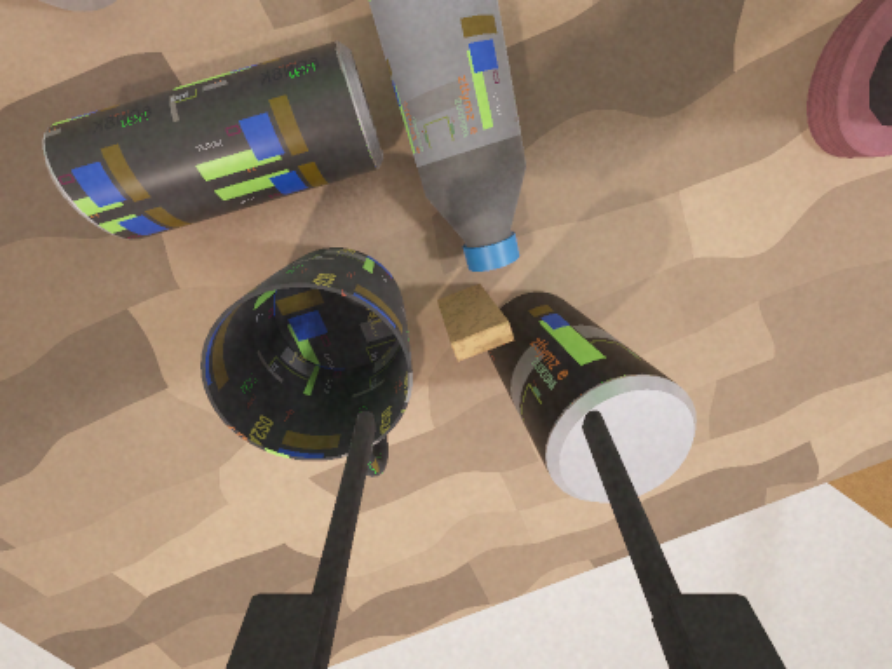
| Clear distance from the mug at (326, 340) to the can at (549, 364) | 6 cm |
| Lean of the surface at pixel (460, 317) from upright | 0° |
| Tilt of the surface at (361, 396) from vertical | 2° |
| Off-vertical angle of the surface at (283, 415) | 1° |
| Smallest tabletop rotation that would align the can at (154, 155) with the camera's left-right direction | 15° |
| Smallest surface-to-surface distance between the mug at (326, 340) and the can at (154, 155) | 3 cm |
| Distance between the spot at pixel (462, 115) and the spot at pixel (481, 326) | 9 cm |
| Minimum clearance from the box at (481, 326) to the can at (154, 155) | 8 cm |
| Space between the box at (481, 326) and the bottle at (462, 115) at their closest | 2 cm |
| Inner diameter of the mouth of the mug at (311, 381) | 8 cm |
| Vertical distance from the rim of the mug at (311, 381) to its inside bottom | 8 cm |
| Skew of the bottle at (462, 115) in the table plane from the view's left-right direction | 74° |
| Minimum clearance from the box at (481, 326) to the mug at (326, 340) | 2 cm |
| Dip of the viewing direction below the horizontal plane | 66° |
